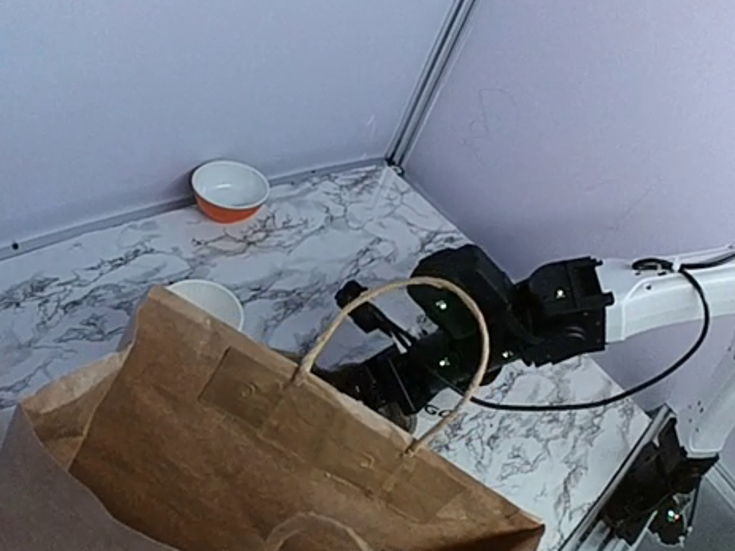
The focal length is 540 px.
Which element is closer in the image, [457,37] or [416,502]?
[416,502]

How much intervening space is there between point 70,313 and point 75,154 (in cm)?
21.1

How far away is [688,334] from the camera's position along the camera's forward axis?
2.544 ft

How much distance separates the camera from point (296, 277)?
75.8 centimetres

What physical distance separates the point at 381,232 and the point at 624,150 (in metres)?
0.427

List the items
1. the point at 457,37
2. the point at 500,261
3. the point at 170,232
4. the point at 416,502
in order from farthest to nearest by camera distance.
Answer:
the point at 500,261 → the point at 457,37 → the point at 170,232 → the point at 416,502

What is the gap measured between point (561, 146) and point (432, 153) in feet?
0.944

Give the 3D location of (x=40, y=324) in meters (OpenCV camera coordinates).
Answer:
(-0.391, 0.056, 0.558)

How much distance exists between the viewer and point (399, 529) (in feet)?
0.937

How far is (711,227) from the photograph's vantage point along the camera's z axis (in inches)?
27.79

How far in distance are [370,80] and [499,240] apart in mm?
385

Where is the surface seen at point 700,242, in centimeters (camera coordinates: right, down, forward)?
(51.8, -5.6, 72.6)

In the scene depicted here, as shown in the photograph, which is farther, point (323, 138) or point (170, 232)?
point (323, 138)

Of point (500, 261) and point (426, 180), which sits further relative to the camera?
point (426, 180)

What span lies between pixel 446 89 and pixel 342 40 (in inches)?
11.02

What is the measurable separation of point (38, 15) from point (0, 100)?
110 millimetres

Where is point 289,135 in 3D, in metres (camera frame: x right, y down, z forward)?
(-0.131, -0.236, 0.880)

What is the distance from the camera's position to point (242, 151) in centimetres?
83.3

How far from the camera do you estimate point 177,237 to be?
73.7 cm

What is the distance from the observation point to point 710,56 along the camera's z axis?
0.634m

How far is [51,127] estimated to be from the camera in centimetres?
57.4

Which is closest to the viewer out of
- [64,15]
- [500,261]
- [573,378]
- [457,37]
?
[64,15]

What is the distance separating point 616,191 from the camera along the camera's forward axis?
0.812m
